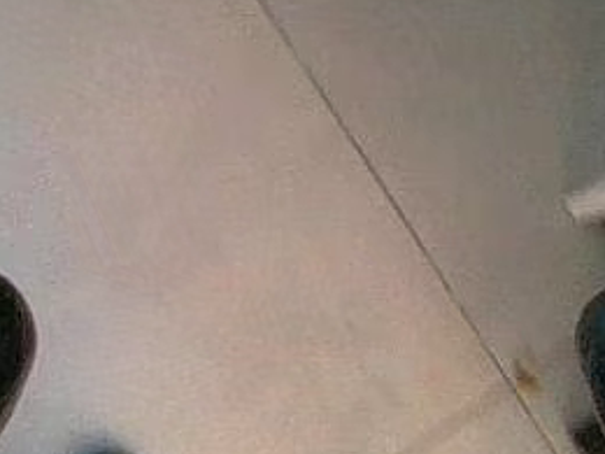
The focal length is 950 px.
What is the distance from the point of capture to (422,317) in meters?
0.675

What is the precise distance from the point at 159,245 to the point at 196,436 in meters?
0.135

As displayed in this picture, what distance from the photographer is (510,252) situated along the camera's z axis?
2.266 feet

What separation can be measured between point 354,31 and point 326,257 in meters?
0.169

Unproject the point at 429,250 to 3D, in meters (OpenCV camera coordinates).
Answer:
(0.090, 0.017, 0.682)

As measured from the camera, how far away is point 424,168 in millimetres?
688

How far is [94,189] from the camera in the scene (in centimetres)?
65.2

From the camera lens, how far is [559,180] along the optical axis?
703 mm

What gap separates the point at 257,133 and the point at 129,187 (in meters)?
0.100

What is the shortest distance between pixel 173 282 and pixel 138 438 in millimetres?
110

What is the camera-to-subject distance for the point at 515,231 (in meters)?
0.693

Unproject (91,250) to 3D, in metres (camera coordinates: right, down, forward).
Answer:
(-0.149, 0.017, 0.646)

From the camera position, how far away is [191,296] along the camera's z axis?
2.142 ft

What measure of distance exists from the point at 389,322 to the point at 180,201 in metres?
0.172

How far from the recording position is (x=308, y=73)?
2.245ft

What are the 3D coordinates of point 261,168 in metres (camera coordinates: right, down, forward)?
(-0.030, -0.041, 0.672)

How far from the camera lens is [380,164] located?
684mm

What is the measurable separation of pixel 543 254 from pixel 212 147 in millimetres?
252
